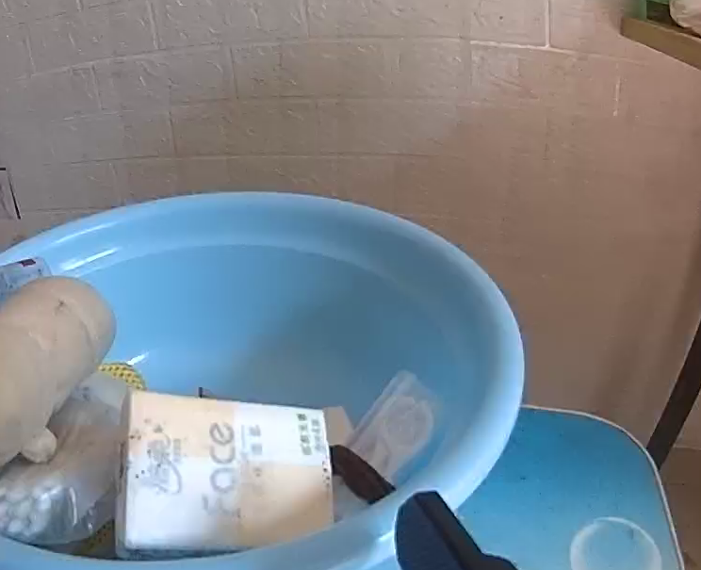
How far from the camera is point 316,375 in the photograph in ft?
1.011

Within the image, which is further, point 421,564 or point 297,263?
point 297,263

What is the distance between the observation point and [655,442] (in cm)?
76.8

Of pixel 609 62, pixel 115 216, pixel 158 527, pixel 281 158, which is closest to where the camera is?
pixel 158 527

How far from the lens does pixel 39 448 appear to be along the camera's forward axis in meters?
0.147

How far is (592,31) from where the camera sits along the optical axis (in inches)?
24.01

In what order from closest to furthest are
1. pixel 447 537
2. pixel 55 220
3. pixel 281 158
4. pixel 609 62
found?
pixel 447 537, pixel 609 62, pixel 281 158, pixel 55 220

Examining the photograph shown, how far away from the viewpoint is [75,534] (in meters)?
0.137

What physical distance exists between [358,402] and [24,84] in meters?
0.728

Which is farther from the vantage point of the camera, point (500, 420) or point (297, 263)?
point (297, 263)

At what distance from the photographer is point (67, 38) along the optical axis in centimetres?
67.5

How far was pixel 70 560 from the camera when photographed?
0.112 metres

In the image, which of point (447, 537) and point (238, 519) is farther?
point (238, 519)

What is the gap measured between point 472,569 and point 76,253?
27.0 cm

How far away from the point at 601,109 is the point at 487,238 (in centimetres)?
23.3

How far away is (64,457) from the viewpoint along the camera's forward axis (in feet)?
0.489

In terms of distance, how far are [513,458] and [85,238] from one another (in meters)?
0.255

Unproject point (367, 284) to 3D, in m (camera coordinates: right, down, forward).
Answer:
(0.009, -0.001, 0.292)

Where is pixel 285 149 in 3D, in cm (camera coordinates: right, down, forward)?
(-8.0, -17.6, 73.6)

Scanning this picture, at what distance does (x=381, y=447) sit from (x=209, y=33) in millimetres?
625

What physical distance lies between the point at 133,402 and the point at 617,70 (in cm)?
68.9

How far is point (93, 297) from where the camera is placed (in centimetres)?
20.6

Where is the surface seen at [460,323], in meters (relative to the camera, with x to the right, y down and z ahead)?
(0.046, 0.015, 0.237)
